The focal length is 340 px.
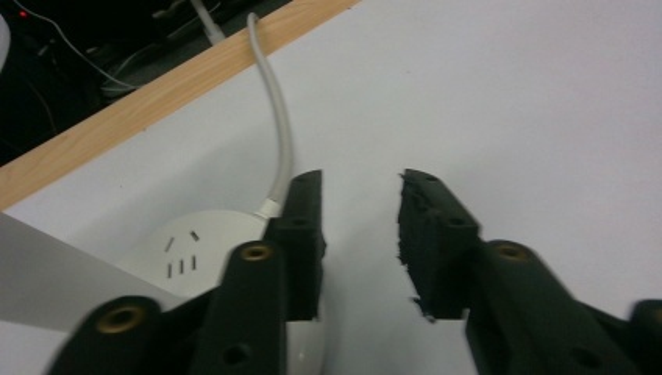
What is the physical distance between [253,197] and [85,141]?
208 mm

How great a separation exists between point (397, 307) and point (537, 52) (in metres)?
0.186

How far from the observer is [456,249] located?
0.076 m

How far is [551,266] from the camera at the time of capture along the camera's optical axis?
5.91 inches

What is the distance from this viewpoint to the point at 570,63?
0.206 metres

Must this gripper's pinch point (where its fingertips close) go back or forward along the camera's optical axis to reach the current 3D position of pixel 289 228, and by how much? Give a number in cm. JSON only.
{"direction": "back", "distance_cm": 3.2}

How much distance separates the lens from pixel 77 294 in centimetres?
9.4

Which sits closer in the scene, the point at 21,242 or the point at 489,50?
the point at 21,242

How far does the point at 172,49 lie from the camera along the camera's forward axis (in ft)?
5.224

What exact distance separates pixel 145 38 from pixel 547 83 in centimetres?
178.2

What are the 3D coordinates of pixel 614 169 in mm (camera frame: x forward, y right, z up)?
(166, 140, 9)

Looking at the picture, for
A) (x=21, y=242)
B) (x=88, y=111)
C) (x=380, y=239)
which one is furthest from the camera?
(x=88, y=111)

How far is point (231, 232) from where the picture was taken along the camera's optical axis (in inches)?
6.41

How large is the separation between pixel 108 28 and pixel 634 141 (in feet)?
6.092

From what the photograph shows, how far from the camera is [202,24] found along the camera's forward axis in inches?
62.24

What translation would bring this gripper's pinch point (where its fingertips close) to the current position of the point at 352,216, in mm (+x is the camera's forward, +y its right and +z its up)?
(75, 2, -14)

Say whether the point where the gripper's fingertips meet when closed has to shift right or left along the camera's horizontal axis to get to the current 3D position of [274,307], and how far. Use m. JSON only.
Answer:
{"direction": "left", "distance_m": 0.020}

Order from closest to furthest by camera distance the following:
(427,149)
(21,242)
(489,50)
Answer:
(21,242), (427,149), (489,50)

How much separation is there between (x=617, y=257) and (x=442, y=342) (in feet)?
0.278

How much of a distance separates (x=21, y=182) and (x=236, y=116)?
212 mm

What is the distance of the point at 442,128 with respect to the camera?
0.203 m

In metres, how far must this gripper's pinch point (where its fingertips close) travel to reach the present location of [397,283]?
0.070

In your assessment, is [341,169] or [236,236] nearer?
[236,236]

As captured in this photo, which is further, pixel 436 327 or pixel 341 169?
pixel 341 169

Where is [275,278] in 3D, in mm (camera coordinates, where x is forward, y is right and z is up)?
(66, -11, -18)

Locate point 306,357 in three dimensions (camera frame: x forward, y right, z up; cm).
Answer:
(13.1, -0.9, -6.5)

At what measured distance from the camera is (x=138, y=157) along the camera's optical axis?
0.834 feet
